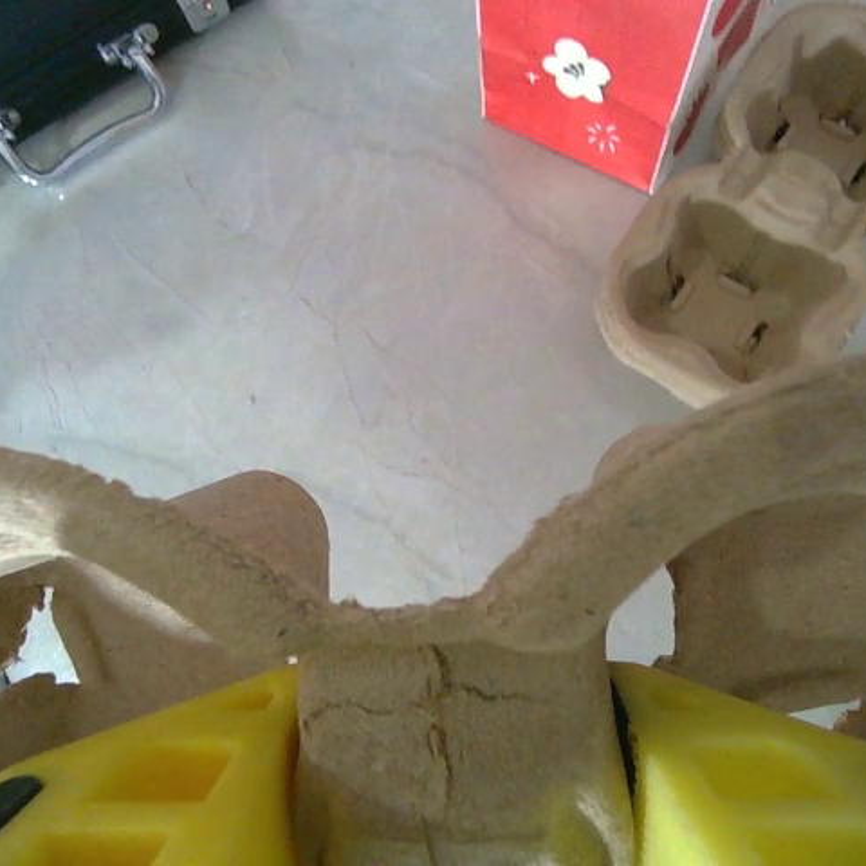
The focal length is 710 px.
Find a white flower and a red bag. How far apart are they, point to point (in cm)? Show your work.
White flower: at (576, 69), depth ≈ 34.4 cm
Red bag: at (648, 100), depth ≈ 33.6 cm
Gap in the image plane ≈ 3.8 cm
Depth gap = 34.4 - 33.6 = 0.8 cm
Distance = sqrt(gap in the image plane^2 + depth gap^2) = sqrt(3.8^2 + 0.8^2) = 3.9 cm
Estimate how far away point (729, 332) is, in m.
0.348
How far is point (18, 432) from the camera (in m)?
0.387
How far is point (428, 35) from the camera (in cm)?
43.7
